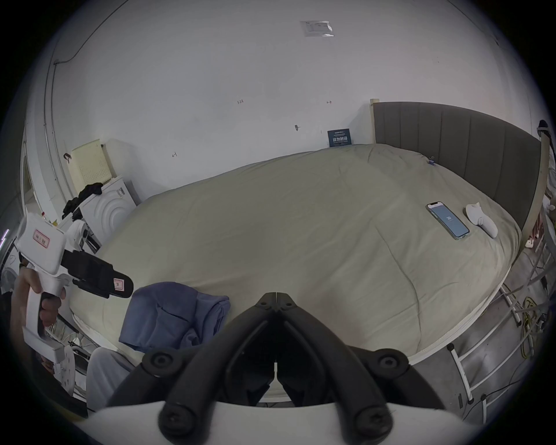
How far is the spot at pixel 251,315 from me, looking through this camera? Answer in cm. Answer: Around 7.6 cm.
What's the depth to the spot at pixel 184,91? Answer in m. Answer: Around 0.813 m.
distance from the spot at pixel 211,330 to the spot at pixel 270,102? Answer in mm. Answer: Around 1218 mm.
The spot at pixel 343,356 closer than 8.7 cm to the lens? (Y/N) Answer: Y.
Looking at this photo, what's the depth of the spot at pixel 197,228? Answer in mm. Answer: Around 513 mm.
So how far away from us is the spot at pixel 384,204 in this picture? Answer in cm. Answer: Around 39.1 cm.
